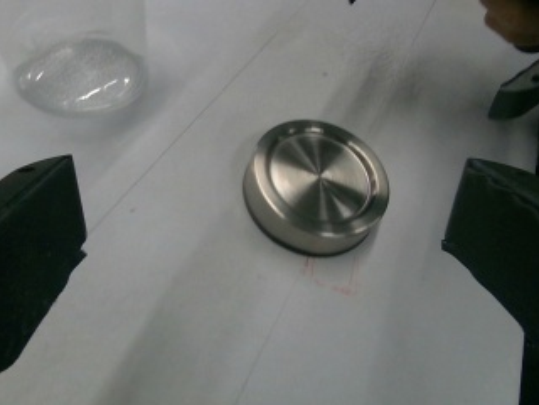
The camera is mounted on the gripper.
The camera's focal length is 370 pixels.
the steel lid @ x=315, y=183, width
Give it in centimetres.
6.7
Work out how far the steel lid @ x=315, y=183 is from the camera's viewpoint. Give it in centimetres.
18.0
